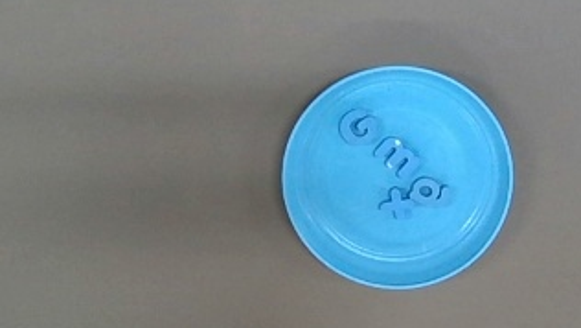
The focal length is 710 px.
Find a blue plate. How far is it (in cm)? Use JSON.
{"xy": [398, 172], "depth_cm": 62.7}
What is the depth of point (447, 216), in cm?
63.2
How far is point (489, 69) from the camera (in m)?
0.616
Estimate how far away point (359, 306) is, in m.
0.657
